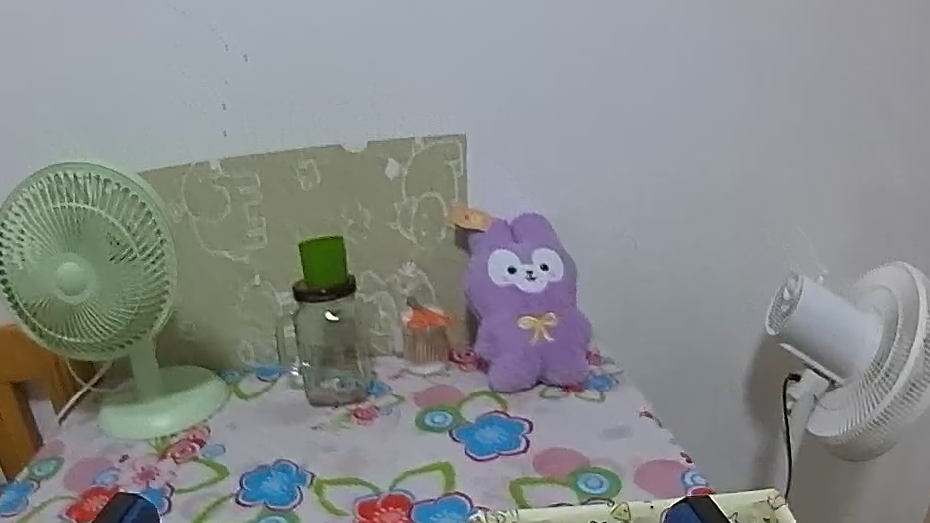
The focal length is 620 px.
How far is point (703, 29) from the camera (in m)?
0.706
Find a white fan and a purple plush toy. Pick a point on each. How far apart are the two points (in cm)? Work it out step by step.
White fan: at (876, 347), depth ≈ 65.0 cm
Purple plush toy: at (533, 333), depth ≈ 69.0 cm
Gap in the image plane ≈ 48.6 cm
Depth gap = 69.0 − 65.0 = 4.0 cm
Straight-line distance = √(gap in the image plane² + depth gap²) = √(48.6² + 4.0²) = 48.8 cm
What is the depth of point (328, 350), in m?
0.689
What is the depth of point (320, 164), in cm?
75.9
